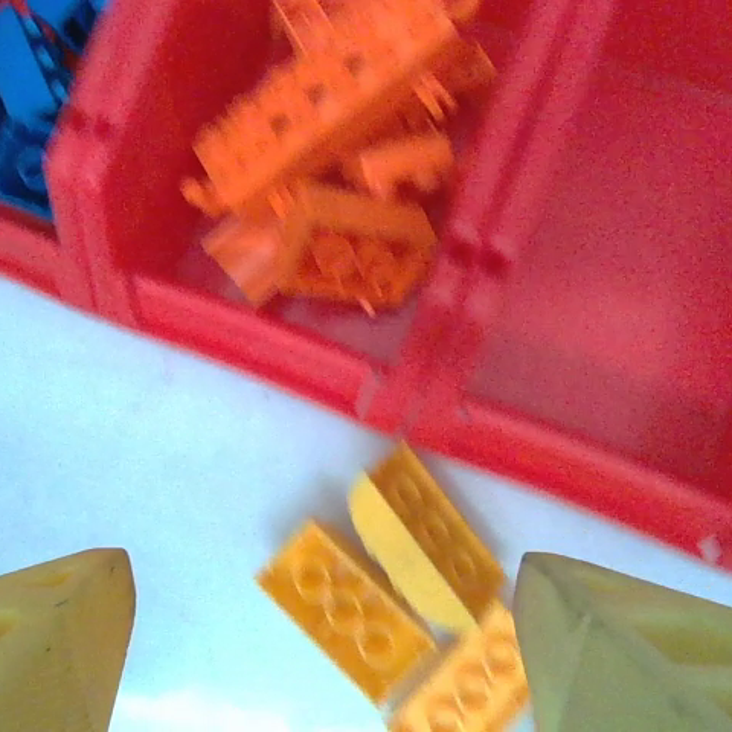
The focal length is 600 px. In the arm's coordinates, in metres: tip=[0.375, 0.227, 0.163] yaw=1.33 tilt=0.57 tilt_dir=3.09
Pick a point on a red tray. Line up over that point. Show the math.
Red tray: at (244, 343)
Going straight down, the gripper lands at: (362, 494)
Error right in the picture: about -0.042 m
Error up in the picture: about 0.052 m
Picture right, in the arm's axes = (cos(yaw), sin(yaw)) = (cos(1.33), sin(1.33)) = (0.238, 0.971)
Picture up, in the arm's axes = (-sin(yaw), cos(yaw)) = (-0.971, 0.238)
Move = error right * picture right + error up * picture up = -0.042 * (0.238, 0.971) + 0.052 * (-0.971, 0.238) = (-0.060, -0.028) m
Target = tip + move = (0.375, 0.227) + (-0.060, -0.028) = (0.315, 0.199) m
Distance to move = sqrt((-0.060)^2 + (-0.028)^2) = 0.066 m
Lined up to begin with (within 0.02 m)? 0.066 >= 0.02, so no
